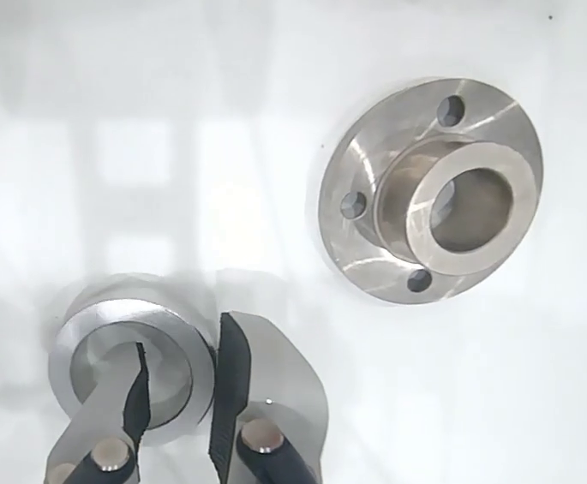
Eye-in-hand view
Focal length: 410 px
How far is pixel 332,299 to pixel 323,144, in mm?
45mm
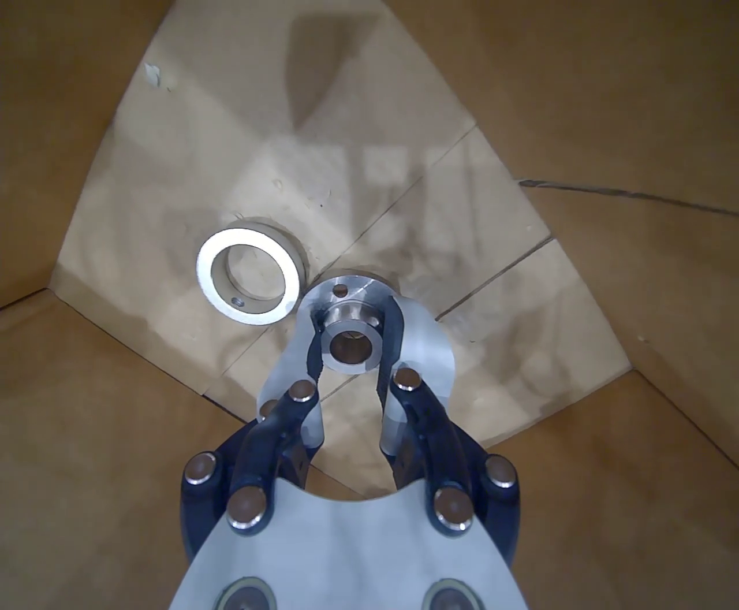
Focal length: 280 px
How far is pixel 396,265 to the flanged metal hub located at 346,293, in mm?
36mm
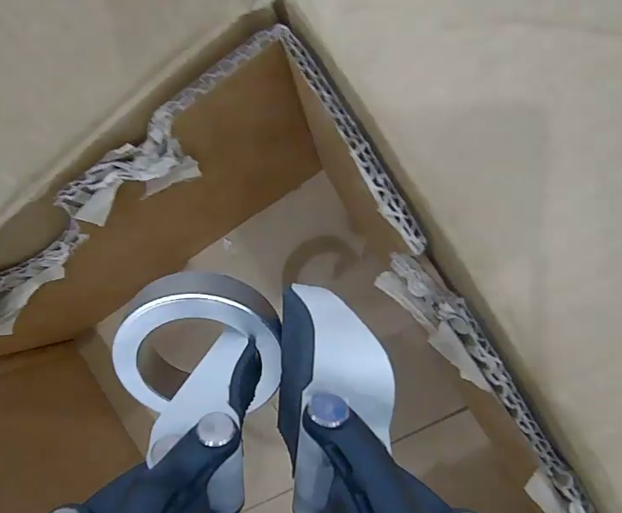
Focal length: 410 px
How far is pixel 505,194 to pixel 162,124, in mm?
99mm
